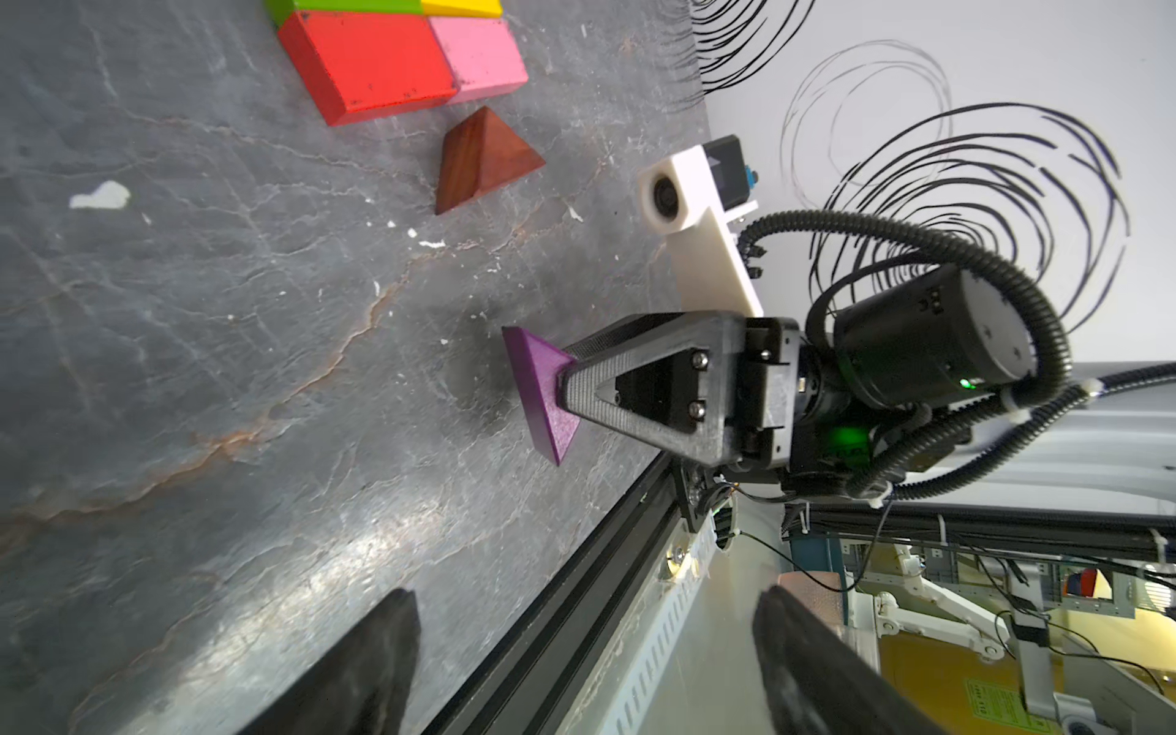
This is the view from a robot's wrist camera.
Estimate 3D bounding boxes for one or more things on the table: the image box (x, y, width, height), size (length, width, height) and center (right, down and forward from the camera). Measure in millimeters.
red block: [278, 11, 178, 115], [58, 32, 16], [-84, -108, 162] mm

